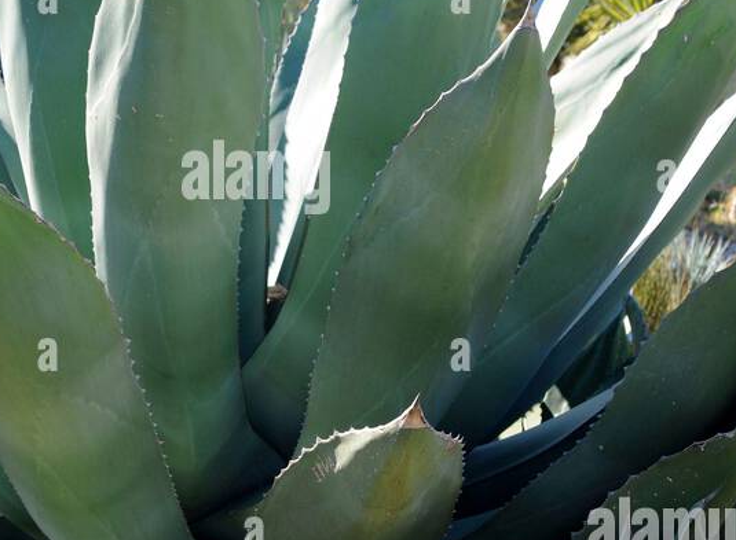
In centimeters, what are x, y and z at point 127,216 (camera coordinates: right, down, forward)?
(-24, -5, 148)

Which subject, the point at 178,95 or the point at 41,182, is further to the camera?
the point at 41,182

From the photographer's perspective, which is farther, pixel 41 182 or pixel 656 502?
pixel 41 182

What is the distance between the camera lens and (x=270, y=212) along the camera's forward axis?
74.5 inches

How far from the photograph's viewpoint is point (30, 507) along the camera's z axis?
145 cm

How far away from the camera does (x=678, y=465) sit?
1451 millimetres

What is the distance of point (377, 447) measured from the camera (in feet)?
4.08

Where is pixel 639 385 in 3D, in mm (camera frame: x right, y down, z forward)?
(278, 119, 1567)

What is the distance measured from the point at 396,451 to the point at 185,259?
1.20 ft

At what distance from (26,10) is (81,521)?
25.1 inches

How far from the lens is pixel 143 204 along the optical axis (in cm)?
147

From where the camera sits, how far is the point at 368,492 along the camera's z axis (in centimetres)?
129

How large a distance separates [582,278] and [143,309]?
0.54m

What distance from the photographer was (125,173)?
4.80 ft

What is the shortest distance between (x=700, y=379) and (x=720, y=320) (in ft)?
0.21

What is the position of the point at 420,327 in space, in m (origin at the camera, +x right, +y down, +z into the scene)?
(0.05, 0.06, 1.48)

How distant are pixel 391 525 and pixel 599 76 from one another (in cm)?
95

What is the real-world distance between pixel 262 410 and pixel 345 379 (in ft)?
0.65

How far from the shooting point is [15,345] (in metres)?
1.30

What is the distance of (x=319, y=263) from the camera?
1643 mm
